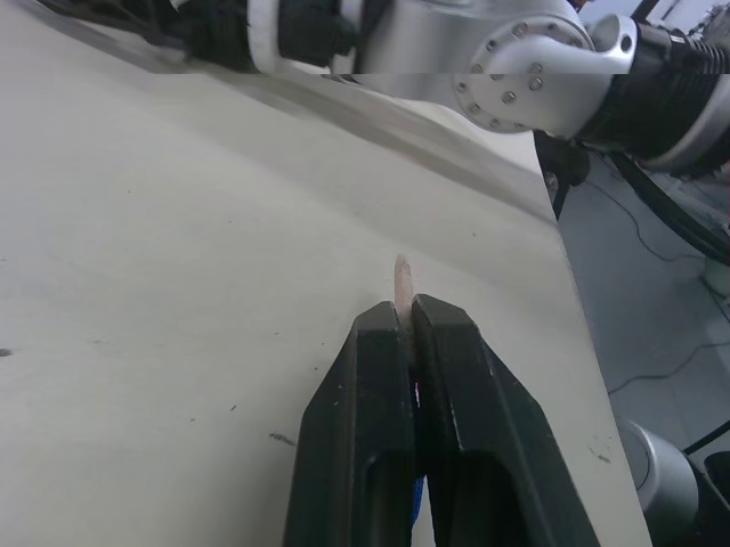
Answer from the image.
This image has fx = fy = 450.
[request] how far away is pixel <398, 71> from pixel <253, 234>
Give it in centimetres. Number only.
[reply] 11
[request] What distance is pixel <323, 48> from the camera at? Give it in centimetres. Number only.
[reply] 21
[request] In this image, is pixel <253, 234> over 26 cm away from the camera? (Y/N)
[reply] N.
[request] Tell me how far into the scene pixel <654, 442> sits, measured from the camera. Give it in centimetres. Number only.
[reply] 31
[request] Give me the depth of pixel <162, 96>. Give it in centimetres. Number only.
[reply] 19
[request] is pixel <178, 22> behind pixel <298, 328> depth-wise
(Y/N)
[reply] Y.
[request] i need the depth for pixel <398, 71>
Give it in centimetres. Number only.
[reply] 21
